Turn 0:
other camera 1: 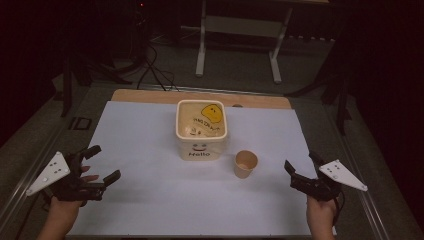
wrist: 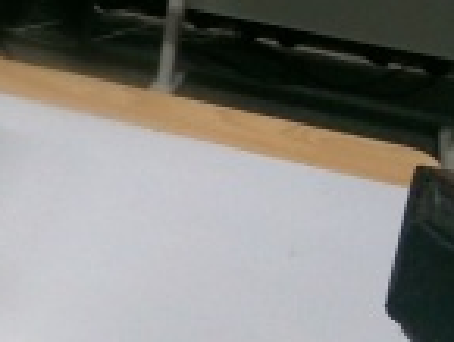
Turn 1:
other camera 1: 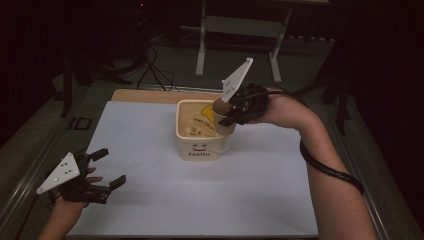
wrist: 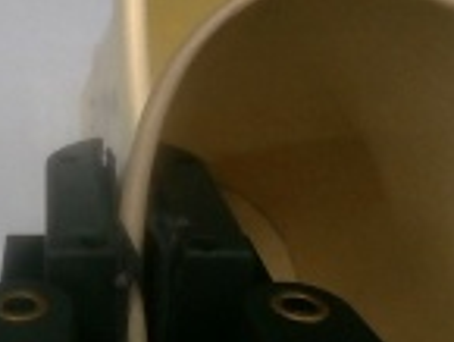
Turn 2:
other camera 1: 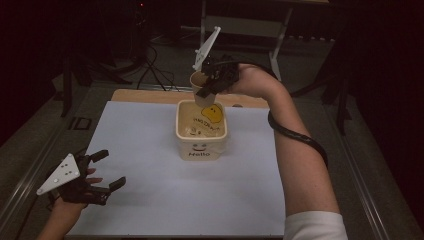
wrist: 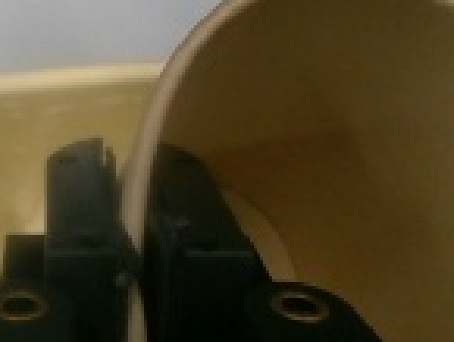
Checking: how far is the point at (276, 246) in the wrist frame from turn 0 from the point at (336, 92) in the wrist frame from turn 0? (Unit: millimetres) about 1711 millimetres
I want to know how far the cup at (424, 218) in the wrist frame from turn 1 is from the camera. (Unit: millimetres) about 162 millimetres
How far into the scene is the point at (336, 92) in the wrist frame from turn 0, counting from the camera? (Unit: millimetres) about 2070 millimetres
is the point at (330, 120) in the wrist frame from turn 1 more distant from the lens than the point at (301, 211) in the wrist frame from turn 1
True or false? false
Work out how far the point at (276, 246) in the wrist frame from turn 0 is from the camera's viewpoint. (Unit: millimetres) about 401 millimetres
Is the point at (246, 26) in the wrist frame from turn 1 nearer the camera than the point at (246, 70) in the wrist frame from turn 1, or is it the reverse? the point at (246, 26) in the wrist frame from turn 1
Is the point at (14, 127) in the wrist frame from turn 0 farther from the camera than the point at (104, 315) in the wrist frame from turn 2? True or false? true
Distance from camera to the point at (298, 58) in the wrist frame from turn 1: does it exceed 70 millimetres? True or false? true
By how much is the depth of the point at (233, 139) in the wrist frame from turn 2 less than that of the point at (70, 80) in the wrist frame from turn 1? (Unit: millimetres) 209 millimetres
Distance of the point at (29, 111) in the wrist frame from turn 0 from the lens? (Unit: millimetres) about 474 millimetres
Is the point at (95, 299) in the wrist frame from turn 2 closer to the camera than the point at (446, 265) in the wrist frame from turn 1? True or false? true
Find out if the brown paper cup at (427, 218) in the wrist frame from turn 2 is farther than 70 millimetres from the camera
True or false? true
